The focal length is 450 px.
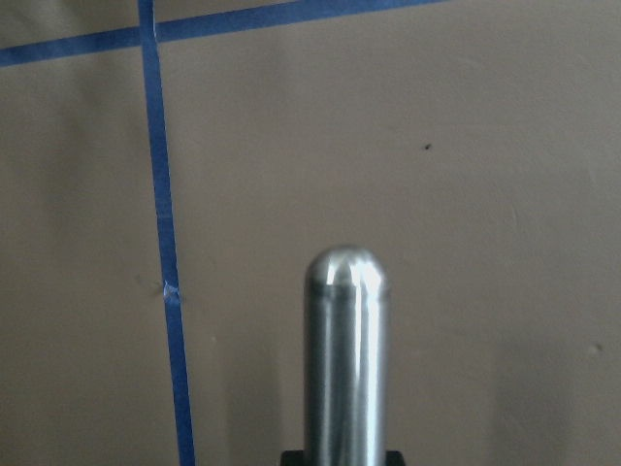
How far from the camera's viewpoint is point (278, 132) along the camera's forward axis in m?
0.220

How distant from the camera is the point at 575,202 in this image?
0.636ft

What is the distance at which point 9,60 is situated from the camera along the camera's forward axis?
0.821 feet

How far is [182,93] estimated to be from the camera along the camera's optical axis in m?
0.229

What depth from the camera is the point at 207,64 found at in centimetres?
22.5

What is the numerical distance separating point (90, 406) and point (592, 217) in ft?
0.922

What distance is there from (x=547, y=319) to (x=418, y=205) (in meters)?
0.077

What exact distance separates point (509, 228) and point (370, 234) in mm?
62

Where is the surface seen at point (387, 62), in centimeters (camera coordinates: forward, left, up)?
(20.5, -3.5, 7.9)

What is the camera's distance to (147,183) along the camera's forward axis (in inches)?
9.42

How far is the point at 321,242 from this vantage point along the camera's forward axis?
0.220 meters

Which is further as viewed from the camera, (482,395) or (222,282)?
(222,282)

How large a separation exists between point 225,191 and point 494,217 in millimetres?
129

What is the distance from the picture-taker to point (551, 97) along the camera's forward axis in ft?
0.629

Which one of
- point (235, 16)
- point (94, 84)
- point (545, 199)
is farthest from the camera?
point (94, 84)

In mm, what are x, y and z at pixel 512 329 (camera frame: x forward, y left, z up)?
(206, -92, -43)

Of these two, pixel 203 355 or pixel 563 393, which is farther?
pixel 203 355

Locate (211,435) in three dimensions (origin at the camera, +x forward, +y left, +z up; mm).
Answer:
(247, 55, -109)

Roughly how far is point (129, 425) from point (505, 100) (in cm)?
26.0

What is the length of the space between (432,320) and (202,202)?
0.129m

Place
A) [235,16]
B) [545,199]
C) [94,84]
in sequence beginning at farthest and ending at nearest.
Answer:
[94,84] → [235,16] → [545,199]

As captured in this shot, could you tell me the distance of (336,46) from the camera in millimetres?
209
